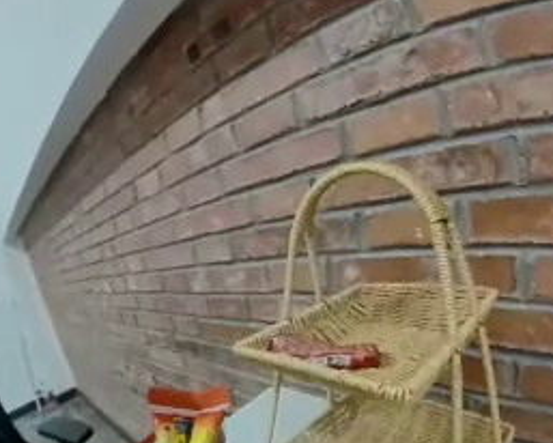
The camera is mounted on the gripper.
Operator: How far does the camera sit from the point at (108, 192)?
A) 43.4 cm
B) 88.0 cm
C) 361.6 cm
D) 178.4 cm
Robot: B
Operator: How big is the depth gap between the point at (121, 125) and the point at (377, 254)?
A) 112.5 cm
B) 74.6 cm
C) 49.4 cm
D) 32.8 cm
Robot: D
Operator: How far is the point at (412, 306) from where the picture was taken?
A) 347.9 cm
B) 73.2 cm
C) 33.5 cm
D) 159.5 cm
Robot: C
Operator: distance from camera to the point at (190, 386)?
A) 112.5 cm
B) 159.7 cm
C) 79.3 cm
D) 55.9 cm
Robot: C
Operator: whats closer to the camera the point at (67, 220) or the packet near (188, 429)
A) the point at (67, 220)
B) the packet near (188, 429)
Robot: B
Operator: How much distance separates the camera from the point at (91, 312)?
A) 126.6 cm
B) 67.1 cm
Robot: A
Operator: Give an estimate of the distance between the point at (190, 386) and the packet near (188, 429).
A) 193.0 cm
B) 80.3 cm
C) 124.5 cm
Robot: B
